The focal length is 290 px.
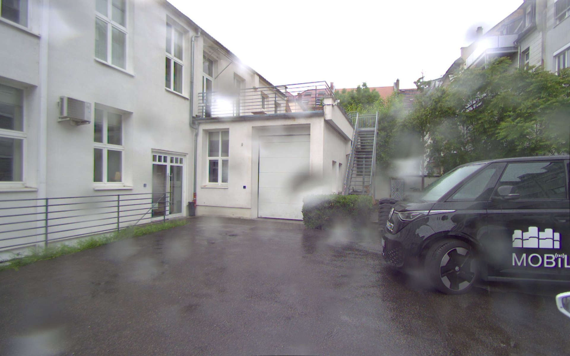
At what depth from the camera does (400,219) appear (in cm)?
439

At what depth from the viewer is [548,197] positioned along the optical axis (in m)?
3.80

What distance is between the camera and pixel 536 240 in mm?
3772

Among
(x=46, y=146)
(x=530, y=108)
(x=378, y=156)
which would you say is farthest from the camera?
(x=378, y=156)

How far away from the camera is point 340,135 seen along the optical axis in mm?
15038

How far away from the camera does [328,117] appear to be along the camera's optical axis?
10.8 meters

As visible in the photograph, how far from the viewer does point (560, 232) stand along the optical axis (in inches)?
145

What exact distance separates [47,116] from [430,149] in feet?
51.3

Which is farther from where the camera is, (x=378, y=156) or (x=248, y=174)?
(x=378, y=156)

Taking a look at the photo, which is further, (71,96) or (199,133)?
(199,133)

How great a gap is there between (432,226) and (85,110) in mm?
8694

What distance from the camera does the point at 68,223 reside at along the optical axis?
7776 millimetres

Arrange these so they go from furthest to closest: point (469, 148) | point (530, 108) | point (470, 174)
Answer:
1. point (469, 148)
2. point (530, 108)
3. point (470, 174)

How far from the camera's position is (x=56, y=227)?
24.8 feet

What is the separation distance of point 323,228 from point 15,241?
7.65m

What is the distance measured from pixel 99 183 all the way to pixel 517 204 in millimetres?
10283

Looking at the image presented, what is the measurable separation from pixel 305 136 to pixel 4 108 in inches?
363

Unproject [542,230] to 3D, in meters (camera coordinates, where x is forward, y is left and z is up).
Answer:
(3.77, -3.29, -0.63)

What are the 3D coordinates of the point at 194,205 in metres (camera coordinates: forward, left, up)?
(12.71, 4.01, -1.06)

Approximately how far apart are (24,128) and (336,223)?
8427 mm

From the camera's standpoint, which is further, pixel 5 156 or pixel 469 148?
pixel 469 148

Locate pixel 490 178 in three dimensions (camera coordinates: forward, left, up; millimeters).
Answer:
(3904, -2720, 19)

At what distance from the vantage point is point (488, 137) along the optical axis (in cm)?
1395
